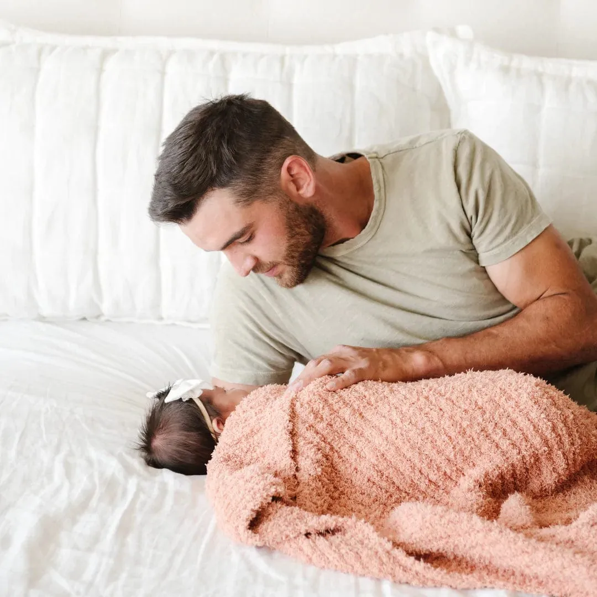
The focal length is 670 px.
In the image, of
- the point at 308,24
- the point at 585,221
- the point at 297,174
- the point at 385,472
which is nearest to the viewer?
the point at 385,472

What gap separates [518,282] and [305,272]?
38 cm

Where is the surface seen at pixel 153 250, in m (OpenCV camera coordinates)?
(-0.33, -0.11, 1.52)

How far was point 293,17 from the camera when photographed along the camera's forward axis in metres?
1.72

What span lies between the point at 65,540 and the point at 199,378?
0.55 meters

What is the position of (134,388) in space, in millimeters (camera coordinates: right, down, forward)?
(-341, 186, 1389)

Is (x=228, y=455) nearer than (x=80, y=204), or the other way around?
(x=228, y=455)

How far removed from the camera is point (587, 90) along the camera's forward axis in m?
1.44

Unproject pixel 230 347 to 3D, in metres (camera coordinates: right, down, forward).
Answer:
(-0.13, 0.10, 1.32)

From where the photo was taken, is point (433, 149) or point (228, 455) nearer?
point (228, 455)

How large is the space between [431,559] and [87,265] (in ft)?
3.38

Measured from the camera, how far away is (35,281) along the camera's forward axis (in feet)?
5.08

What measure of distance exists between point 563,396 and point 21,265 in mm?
1179

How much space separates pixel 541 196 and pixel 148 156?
87 centimetres

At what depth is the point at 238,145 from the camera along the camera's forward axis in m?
1.14

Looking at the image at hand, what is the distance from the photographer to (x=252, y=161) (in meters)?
1.14

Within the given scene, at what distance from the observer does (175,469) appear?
112 cm

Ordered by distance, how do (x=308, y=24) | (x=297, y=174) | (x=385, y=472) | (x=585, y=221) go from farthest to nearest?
1. (x=308, y=24)
2. (x=585, y=221)
3. (x=297, y=174)
4. (x=385, y=472)

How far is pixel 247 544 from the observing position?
88 centimetres

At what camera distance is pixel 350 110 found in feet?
4.90

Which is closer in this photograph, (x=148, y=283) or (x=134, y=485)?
(x=134, y=485)

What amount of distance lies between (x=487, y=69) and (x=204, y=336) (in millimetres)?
879

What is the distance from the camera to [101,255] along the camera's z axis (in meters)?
1.53
